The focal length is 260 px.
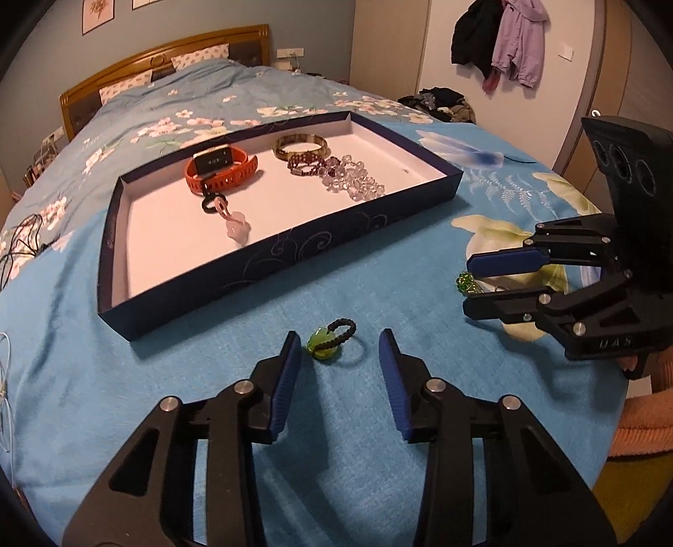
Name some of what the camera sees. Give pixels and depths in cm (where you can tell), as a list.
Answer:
- orange watch [221,168]
- pink ring [236,222]
- bangle [300,145]
- black cord [330,340]
- dark blue tray [294,248]: 15.3 cm

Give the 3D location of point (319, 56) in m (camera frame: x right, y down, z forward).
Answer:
(-0.188, -2.019, 1.810)

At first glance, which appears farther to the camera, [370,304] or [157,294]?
[370,304]

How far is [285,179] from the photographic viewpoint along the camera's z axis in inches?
9.01

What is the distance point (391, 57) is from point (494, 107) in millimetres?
1021

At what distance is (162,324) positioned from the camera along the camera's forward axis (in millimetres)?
127

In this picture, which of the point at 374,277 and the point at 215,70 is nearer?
the point at 374,277

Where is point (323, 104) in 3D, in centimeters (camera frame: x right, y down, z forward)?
(-5.4, -56.7, 75.0)

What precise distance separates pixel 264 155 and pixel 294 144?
0.145ft

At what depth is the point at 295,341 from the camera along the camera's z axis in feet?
0.367

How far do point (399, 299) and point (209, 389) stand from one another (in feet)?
0.390

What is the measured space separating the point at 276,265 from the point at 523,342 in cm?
17.0

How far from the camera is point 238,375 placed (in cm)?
11.6

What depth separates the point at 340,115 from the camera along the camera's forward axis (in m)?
0.299

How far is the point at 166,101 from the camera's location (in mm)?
815

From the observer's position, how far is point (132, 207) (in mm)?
197

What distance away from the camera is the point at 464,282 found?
0.517ft

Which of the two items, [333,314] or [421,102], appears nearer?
[333,314]
